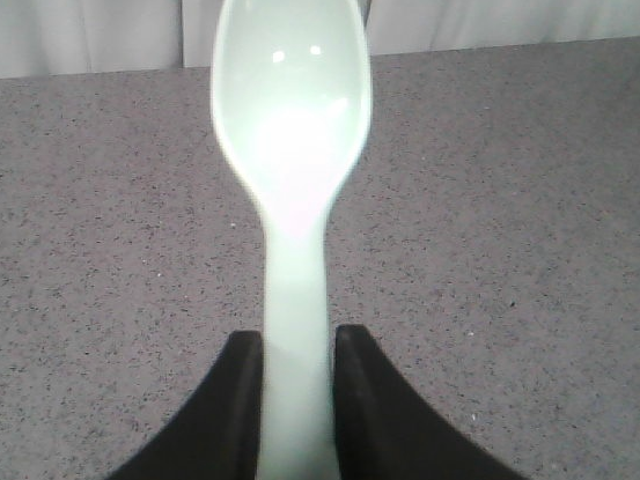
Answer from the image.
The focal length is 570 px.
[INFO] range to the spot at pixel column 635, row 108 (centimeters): 73.2
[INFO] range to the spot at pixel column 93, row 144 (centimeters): 57.5
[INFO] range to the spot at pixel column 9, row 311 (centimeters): 44.4
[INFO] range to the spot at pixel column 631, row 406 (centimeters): 46.2
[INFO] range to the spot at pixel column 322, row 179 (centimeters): 13.2
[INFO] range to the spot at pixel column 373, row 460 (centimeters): 7.8
